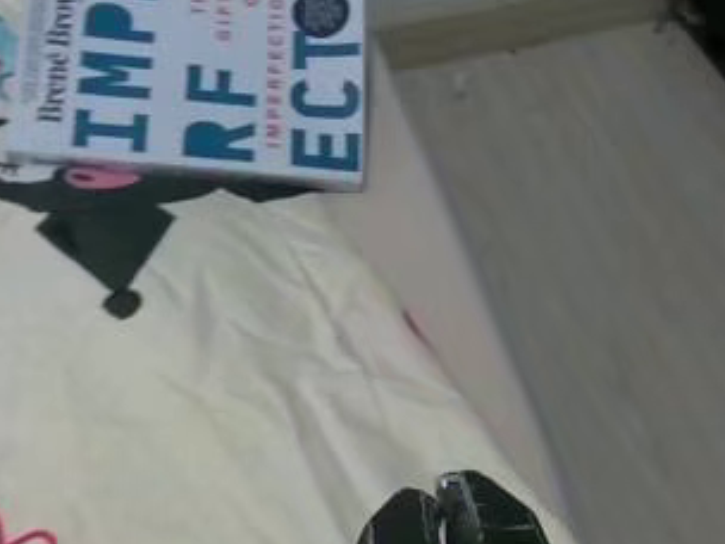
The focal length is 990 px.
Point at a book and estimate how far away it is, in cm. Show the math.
Pixel: (199, 60)
Endpoints: (19, 51), (367, 76)
Apparent size = sqrt((367 - 19)^2 + (76 - 51)^2) = 349 px
Real size ≈ 19.5 cm
Depth = focal length * real size / apparent size = 990 * 19.5 / 349 = 55.3 cm
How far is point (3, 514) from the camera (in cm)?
40.3
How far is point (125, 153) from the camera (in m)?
0.534
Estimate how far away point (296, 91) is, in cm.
56.5
